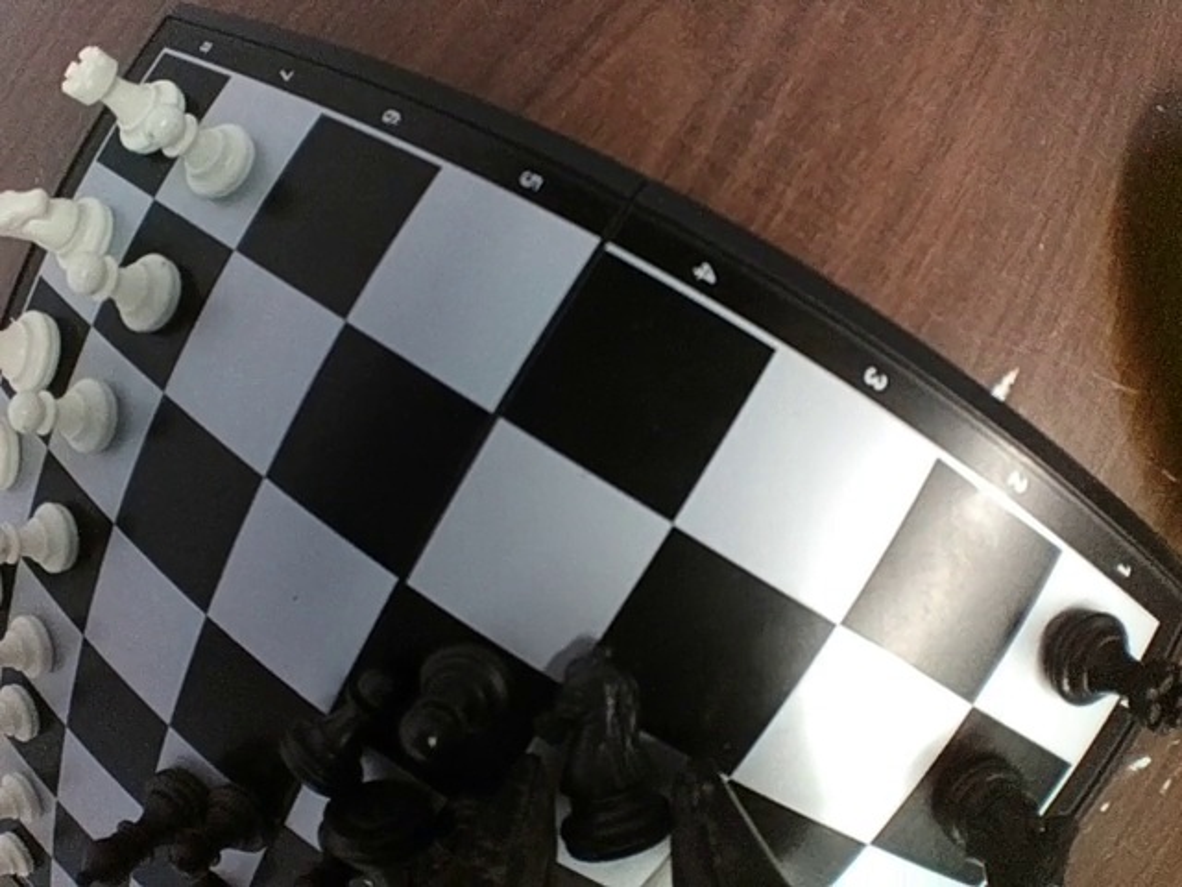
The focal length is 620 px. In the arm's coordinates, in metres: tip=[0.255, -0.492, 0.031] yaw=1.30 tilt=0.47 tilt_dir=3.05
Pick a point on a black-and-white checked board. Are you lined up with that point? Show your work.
Black-and-white checked board: at (473, 388)
Going straight down, the gripper lands at: (614, 785)
Offset right in the picture ≈ -0.023 m
Offset up in the picture ≈ 0.064 m
Picture right, in the arm's axes = (cos(yaw), sin(yaw)) = (cos(1.30), sin(1.30)) = (0.267, 0.964)
Picture up, in the arm's axes = (-sin(yaw), cos(yaw)) = (-0.964, 0.267)
Move = offset right · picture right + offset up · picture up = -0.023 · (0.267, 0.964) + 0.064 · (-0.964, 0.267) = (-0.068, -0.005) m
Target = tip + move = (0.255, -0.492) + (-0.068, -0.005) = (0.187, -0.497) m
Length of the move = √((-0.068)² + (-0.005)²) = 0.068 m
Lined up (within 0.02 m)? 0.068 ≥ 0.02, so no
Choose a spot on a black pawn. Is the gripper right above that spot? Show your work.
Black pawn: at (174, 793)
Going straight down, the gripper lands at: (614, 785)
Offset right in the picture ≈ -0.092 m
Offset up in the picture ≈ -0.017 m
Picture right, in the arm's axes = (cos(yaw), sin(yaw)) = (cos(1.30), sin(1.30)) = (0.267, 0.964)
Picture up, in the arm's axes = (-sin(yaw), cos(yaw)) = (-0.964, 0.267)
Move = offset right · picture right + offset up · picture up = -0.092 · (0.267, 0.964) + (-0.017) · (-0.964, 0.267) = (-0.008, -0.093) m
Target = tip + move = (0.255, -0.492) + (-0.008, -0.093) = (0.247, -0.585) m
Length of the move = √((-0.008)² + (-0.093)²) = 0.093 m
Lined up (within 0.02 m)? 0.093 ≥ 0.02, so no
